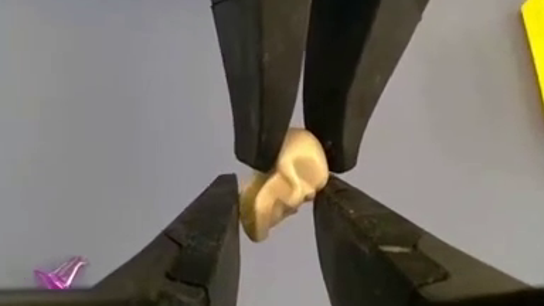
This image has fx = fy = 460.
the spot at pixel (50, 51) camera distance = 24.9 cm
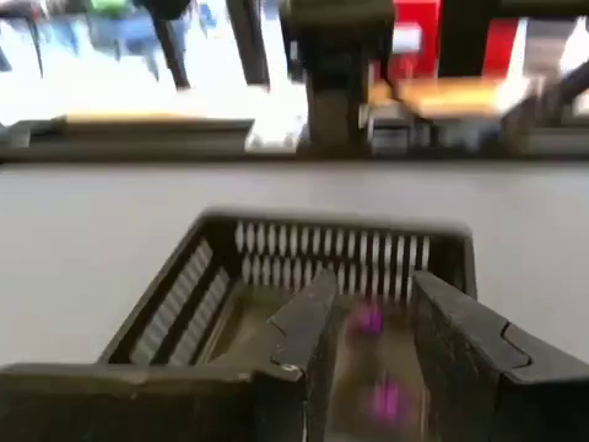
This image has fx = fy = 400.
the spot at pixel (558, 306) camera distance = 21.0 cm
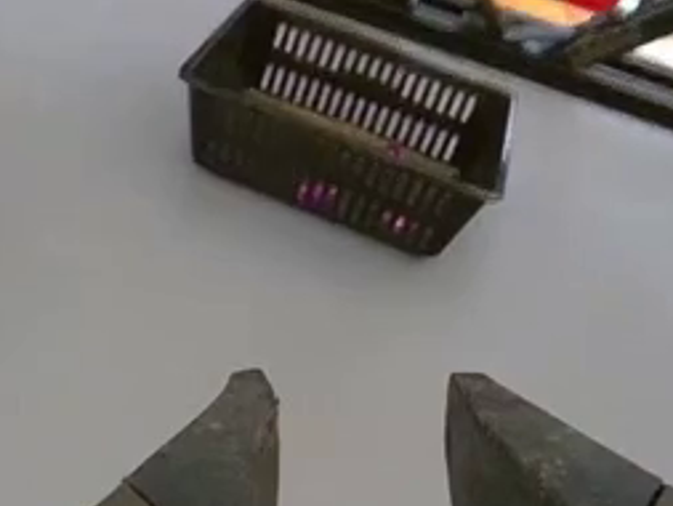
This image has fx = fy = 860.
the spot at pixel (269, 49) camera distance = 47.3 cm
